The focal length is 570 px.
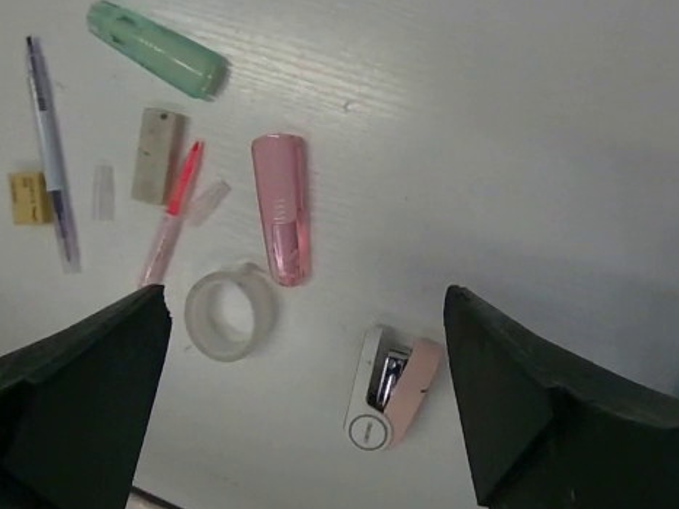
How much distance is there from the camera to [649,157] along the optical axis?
281 mm

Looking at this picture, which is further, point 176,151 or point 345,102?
point 176,151

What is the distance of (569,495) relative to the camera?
0.243 ft

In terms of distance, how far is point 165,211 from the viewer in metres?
0.33

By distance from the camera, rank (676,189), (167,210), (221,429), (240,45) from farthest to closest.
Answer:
(221,429) > (167,210) > (240,45) > (676,189)

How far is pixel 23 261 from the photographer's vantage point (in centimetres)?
36.3

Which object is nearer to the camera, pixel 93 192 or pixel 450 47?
pixel 450 47

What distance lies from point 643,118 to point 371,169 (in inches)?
5.38

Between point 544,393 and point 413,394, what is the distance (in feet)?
0.76

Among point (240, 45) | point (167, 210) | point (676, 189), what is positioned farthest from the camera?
point (167, 210)

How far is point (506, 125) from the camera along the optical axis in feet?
0.95

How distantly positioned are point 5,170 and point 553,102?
32.8cm

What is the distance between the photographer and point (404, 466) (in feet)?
1.11

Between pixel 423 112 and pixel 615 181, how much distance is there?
102mm

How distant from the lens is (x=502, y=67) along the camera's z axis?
286 millimetres

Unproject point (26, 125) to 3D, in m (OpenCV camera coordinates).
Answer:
(-0.194, -0.080, 0.344)

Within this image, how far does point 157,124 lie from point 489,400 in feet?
0.87

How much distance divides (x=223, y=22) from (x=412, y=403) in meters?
0.23

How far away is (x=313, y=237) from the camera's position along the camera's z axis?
1.057 feet

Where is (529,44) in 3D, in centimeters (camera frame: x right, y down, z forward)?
(9.5, -10.5, 28.1)

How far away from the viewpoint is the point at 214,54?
0.31 meters

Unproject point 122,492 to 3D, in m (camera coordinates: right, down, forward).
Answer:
(-0.045, 0.049, 0.118)

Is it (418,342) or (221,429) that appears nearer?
(418,342)
